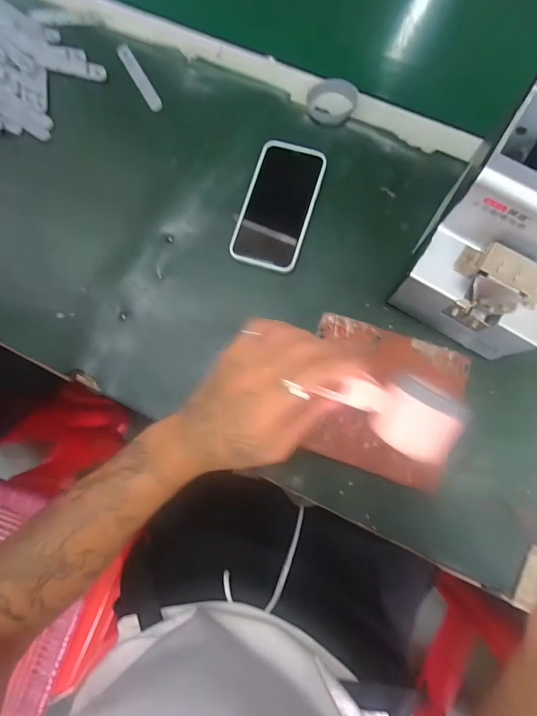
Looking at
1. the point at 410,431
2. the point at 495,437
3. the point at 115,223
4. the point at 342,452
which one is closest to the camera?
the point at 410,431

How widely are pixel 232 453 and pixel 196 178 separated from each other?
12.85 inches

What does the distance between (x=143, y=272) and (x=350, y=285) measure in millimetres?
230

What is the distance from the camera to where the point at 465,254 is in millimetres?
318

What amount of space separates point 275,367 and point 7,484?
61.5 cm

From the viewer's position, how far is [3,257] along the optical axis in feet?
1.497

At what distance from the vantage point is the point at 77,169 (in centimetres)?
45.5

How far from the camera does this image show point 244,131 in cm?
43.3

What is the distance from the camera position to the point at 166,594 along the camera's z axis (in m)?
0.436

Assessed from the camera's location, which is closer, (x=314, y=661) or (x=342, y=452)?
(x=342, y=452)

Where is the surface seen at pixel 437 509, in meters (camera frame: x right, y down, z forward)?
(0.185, 0.166, 0.407)

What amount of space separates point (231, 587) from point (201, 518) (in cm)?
8.6

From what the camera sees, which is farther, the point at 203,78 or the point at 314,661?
the point at 203,78

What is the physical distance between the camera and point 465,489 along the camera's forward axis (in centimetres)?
39.3

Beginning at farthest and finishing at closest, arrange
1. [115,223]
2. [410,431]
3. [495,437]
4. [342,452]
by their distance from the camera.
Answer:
1. [115,223]
2. [495,437]
3. [342,452]
4. [410,431]

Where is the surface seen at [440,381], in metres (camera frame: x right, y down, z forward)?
(0.158, 0.021, 0.340)

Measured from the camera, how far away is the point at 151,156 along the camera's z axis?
0.450m

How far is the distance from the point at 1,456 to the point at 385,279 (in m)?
1.067

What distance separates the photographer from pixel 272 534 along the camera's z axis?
46.8cm

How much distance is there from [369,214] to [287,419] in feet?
0.873

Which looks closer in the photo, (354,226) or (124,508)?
(124,508)

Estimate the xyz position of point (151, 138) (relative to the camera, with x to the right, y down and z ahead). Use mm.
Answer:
(-143, -267, 451)

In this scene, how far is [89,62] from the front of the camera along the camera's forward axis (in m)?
0.453
